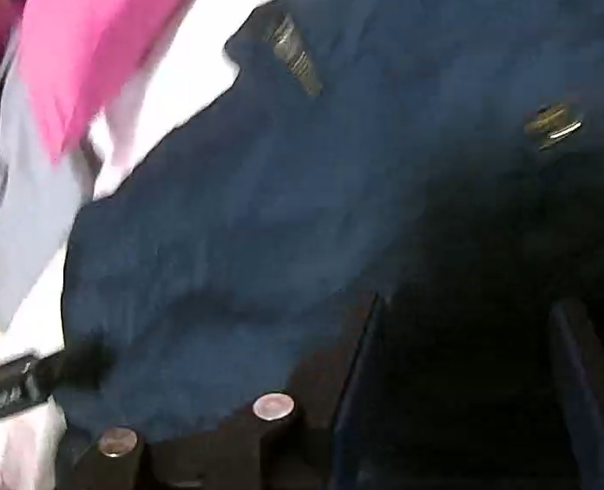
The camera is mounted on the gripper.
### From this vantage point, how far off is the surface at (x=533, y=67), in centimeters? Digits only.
16.4

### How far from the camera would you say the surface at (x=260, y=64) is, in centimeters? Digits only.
30.9

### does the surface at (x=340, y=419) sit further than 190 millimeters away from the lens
nope

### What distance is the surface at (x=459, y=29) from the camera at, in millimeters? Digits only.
205

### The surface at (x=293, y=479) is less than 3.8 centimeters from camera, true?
nope

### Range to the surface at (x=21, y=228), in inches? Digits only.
26.1

